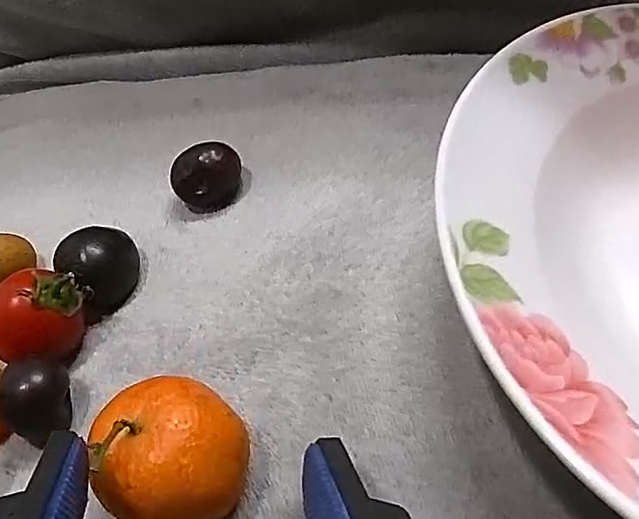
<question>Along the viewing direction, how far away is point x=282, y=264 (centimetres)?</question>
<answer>17.5 cm.</answer>
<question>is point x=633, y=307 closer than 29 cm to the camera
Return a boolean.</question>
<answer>True</answer>
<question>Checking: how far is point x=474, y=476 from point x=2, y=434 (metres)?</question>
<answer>0.133 m.</answer>
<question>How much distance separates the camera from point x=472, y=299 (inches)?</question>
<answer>4.6 in.</answer>
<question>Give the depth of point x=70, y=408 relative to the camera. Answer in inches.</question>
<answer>6.1 in.</answer>
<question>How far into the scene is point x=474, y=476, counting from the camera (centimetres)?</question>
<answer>12.4 cm.</answer>
